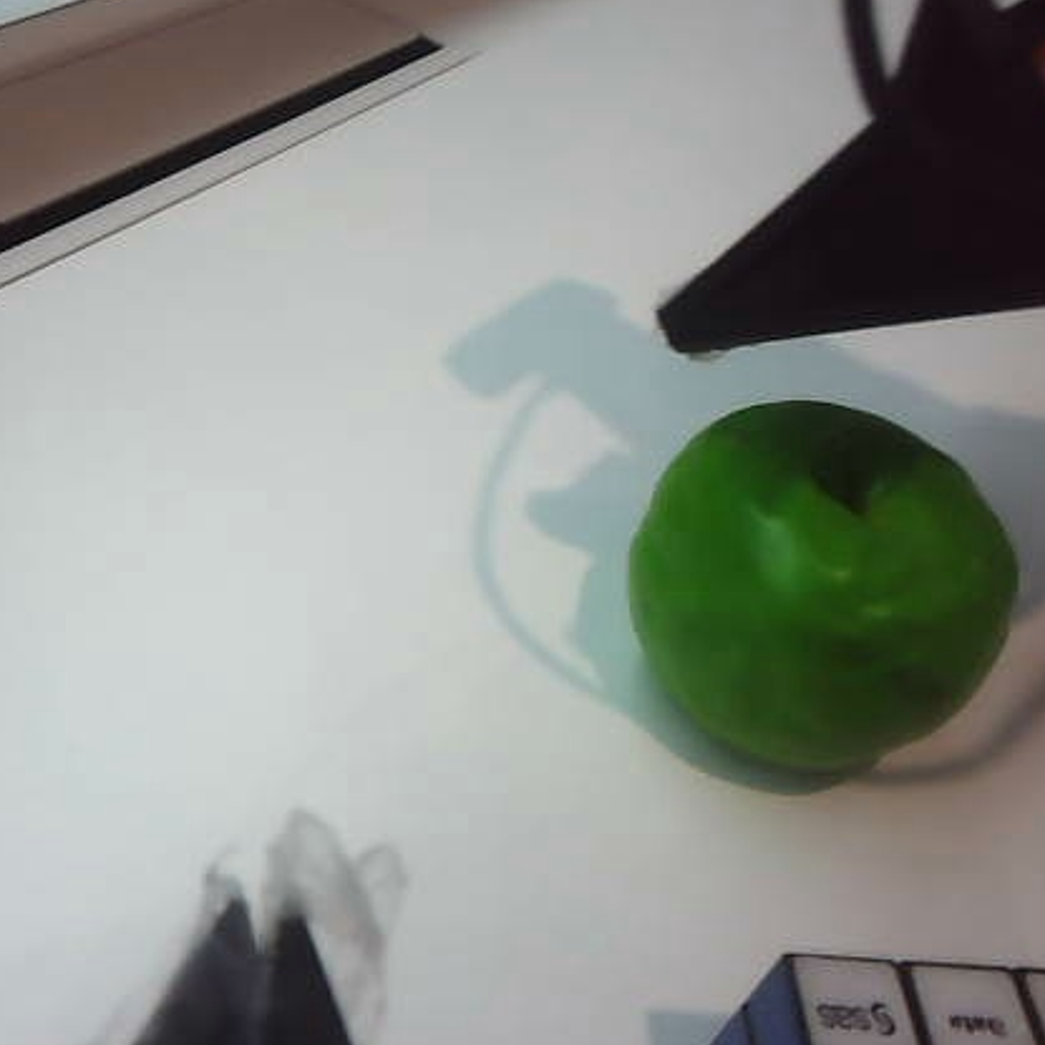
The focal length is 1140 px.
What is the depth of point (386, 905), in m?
0.238
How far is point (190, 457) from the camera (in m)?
0.327
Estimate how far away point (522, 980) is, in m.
0.230
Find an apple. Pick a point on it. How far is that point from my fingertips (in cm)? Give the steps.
Where the fingertips would meet: pixel (257, 952), depth ≈ 9.5 cm
Apple: pixel (824, 585), depth ≈ 22.6 cm
Ahead = object depth − fingertip depth = 22.6 − 9.5 = 13.1 cm
Right of the fingertips ≈ 9.9 cm
Down from the fingertips ≈ -2.0 cm
Total distance = √(ahead² + right² + down²) = √(13.1² + 9.9² + (-2.0)²) = 16.5 cm
